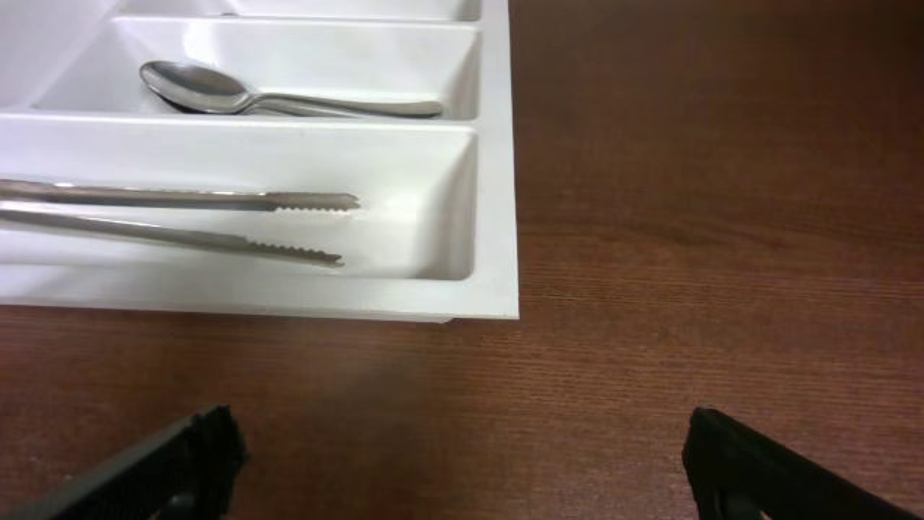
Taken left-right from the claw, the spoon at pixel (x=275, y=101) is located 0.12 m left.
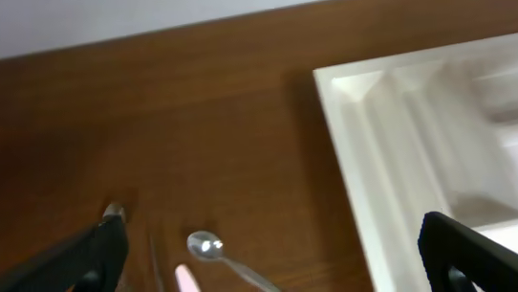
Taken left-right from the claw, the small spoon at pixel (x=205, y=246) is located 0.08 m left.
